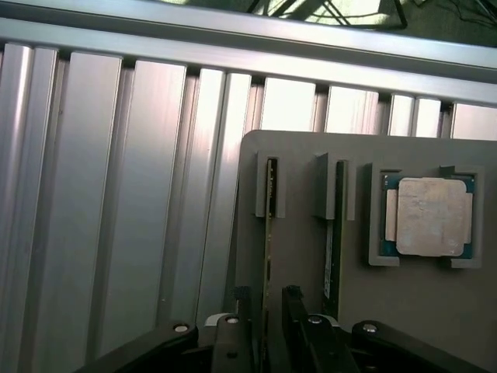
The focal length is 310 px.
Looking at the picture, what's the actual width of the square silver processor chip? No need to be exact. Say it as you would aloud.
Four centimetres
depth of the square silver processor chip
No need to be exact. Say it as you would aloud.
Seventeen centimetres
